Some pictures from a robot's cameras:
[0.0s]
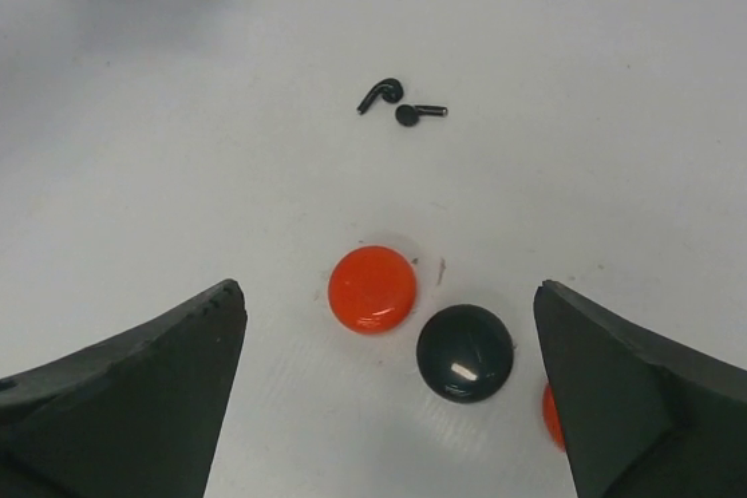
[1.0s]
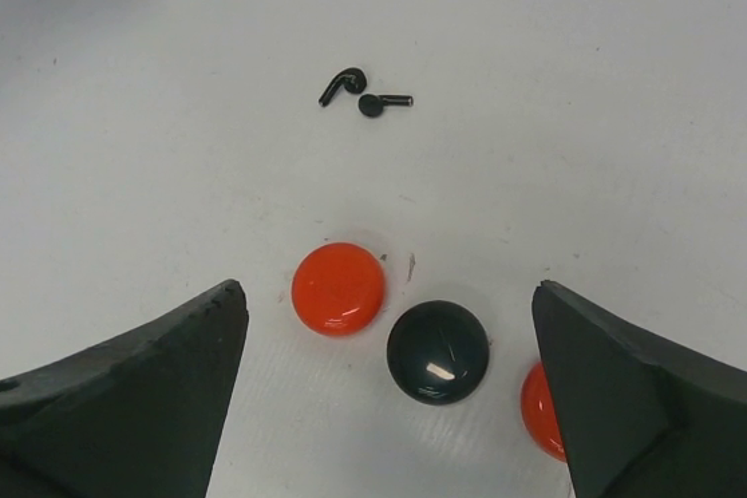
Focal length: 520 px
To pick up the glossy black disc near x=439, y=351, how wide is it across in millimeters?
48
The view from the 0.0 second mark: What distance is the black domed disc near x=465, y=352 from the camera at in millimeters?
257
